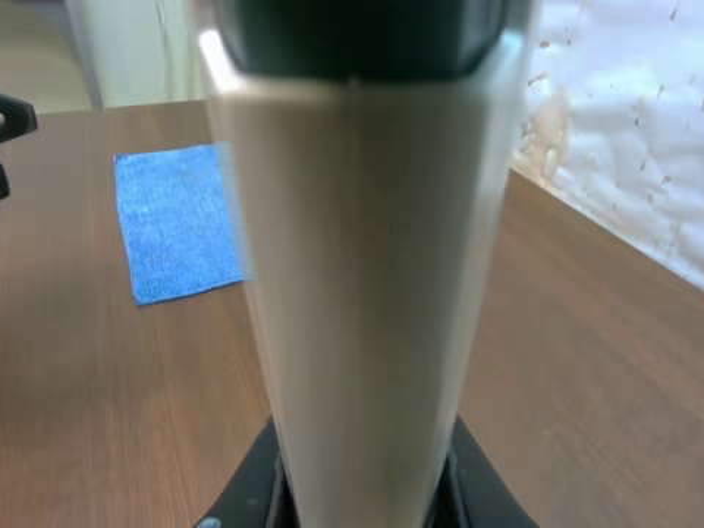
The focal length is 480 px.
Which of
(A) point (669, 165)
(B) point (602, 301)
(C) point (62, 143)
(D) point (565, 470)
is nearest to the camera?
(D) point (565, 470)

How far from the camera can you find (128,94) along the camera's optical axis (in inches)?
54.17

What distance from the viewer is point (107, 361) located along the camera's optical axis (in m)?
0.352

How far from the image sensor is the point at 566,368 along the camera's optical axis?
0.369m

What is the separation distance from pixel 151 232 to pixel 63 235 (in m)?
0.085

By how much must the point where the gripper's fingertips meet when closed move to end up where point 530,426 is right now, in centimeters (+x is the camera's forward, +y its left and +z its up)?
(22.8, -12.0, -7.6)

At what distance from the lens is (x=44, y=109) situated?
132.9 centimetres

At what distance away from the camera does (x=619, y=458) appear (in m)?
0.308

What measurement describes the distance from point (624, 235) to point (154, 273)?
49.1 centimetres

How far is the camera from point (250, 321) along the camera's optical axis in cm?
39.2

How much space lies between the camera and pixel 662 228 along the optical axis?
19.19 inches

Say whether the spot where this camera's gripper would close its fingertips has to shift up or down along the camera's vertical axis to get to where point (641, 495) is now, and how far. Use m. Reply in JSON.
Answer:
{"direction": "down", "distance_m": 0.106}

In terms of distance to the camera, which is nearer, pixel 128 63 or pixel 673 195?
pixel 673 195

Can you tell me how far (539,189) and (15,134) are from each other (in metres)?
0.547

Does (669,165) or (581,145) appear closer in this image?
(669,165)

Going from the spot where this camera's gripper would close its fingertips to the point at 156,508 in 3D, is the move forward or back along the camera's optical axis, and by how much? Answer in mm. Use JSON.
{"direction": "forward", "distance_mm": 172}

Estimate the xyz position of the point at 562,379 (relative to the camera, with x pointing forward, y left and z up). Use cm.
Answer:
(35.9, -15.9, -8.7)

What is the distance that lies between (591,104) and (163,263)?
19.14 inches

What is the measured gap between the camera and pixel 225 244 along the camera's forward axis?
1.552 ft

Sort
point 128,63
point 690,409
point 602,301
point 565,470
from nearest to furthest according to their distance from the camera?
1. point 565,470
2. point 690,409
3. point 602,301
4. point 128,63

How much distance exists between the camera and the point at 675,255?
48.1 centimetres

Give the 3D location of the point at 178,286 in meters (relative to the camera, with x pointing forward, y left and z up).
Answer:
(0.419, 0.150, -0.020)

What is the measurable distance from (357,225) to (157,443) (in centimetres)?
30.3

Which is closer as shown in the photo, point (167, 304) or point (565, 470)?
point (565, 470)

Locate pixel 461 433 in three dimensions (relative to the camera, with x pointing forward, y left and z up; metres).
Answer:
(0.089, -0.020, -0.032)

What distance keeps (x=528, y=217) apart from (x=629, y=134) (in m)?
0.133

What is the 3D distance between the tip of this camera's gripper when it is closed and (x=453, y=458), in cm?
2.2
